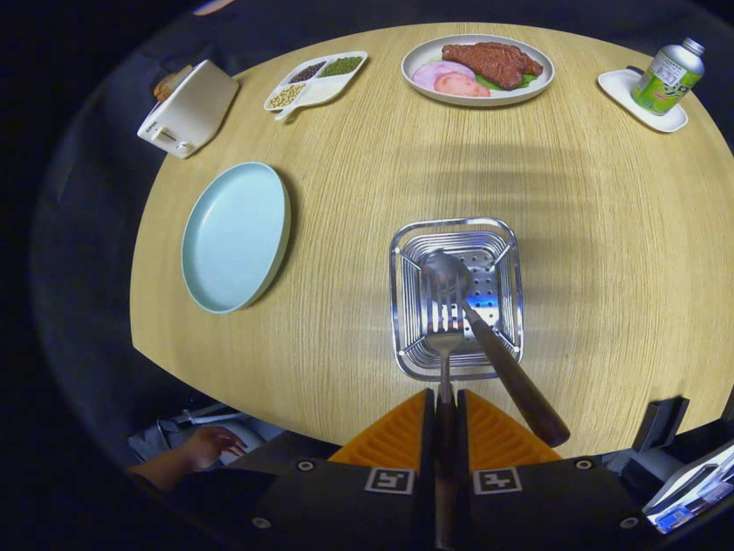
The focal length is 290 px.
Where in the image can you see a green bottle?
[668,76]

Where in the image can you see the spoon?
(485,335)

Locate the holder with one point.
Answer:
(456, 299)

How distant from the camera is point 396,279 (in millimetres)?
277

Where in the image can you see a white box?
(188,107)

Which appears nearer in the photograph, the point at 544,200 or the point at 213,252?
the point at 544,200

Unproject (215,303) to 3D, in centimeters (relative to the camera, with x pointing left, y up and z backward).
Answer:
(20.9, -4.0, -34.6)

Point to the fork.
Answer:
(443,335)

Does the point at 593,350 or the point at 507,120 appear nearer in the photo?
the point at 593,350

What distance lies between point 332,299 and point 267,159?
0.839 feet

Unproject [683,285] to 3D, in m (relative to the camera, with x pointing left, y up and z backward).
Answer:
(-0.324, -0.012, -0.159)

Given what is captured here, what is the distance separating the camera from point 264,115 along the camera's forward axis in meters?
0.40

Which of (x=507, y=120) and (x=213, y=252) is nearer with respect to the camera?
(x=507, y=120)

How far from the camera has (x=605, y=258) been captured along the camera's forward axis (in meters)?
0.20

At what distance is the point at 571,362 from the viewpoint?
207mm

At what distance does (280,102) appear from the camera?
371 millimetres

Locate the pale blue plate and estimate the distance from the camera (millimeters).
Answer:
(236, 237), 357 millimeters

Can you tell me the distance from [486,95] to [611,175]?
18.1 centimetres

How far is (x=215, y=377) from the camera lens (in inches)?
14.73

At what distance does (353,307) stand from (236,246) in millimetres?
194

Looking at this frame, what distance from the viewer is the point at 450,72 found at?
26.9 centimetres

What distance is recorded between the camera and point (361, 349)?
0.28 m

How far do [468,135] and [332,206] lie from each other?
0.578 ft
